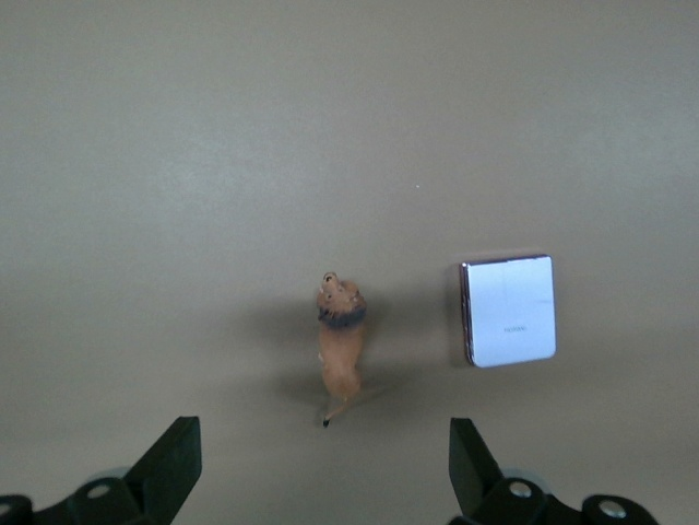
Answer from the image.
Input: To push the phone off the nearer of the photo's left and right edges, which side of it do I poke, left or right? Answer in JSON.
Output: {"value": "left"}
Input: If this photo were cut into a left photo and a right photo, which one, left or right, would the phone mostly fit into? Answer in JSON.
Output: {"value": "right"}
